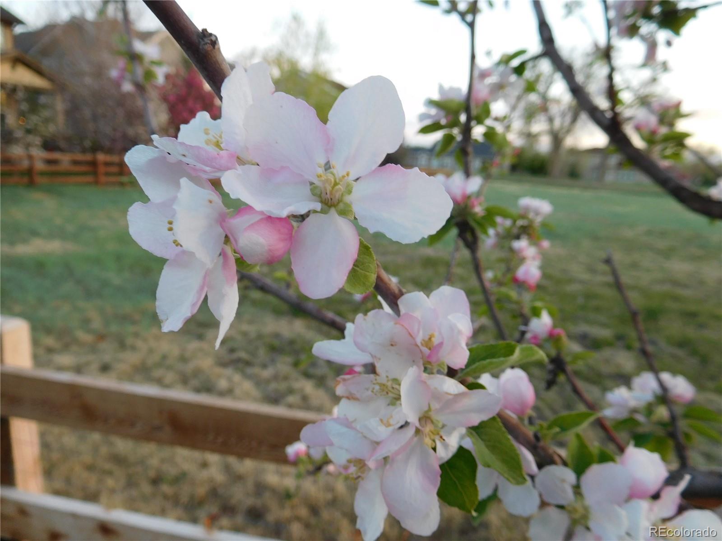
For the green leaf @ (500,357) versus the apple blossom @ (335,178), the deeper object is the green leaf.
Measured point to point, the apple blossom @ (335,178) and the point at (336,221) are 0.010 m apart.
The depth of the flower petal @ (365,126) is 0.118 m.
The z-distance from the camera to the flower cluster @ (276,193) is 0.114 m.
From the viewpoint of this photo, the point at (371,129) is 0.118 m away.
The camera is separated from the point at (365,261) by 0.118 m.
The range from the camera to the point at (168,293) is 0.119 m.
